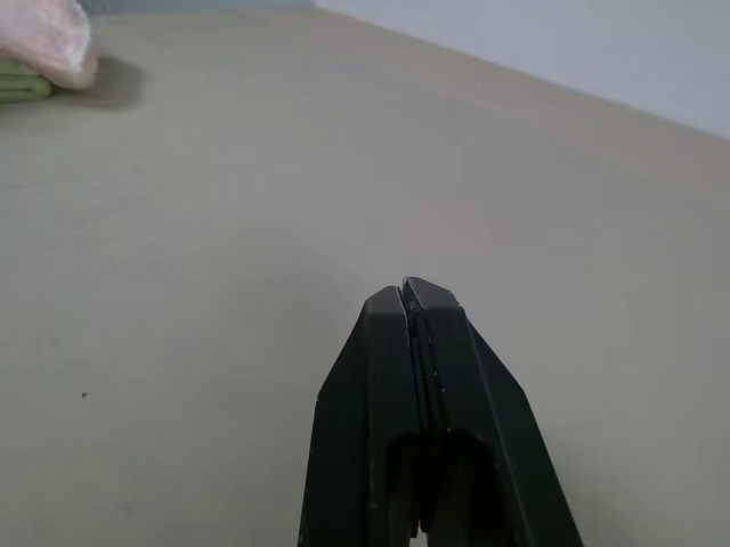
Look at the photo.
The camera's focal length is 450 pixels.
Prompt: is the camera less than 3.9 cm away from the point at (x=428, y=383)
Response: no

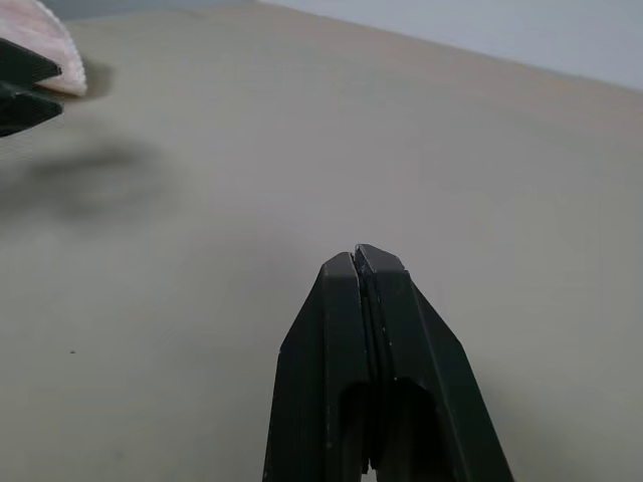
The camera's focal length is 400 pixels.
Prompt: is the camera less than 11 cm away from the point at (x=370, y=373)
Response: yes

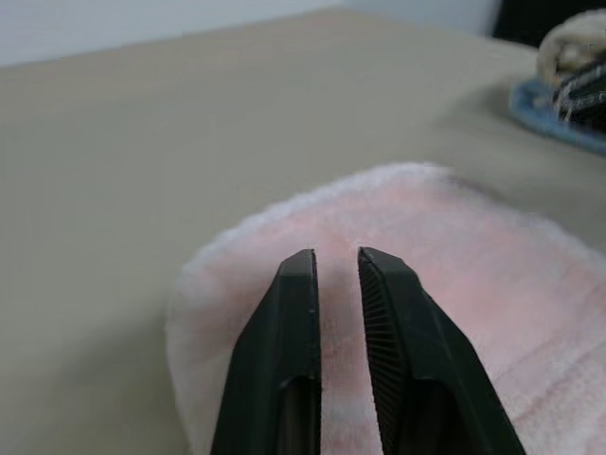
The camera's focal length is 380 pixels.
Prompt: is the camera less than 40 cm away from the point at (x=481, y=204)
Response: yes

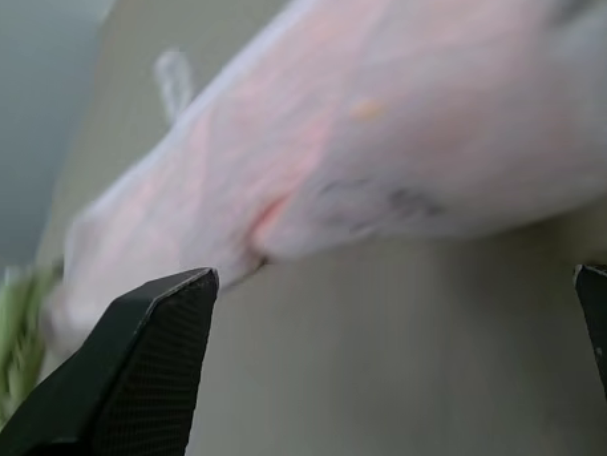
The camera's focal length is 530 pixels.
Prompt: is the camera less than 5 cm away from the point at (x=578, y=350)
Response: no

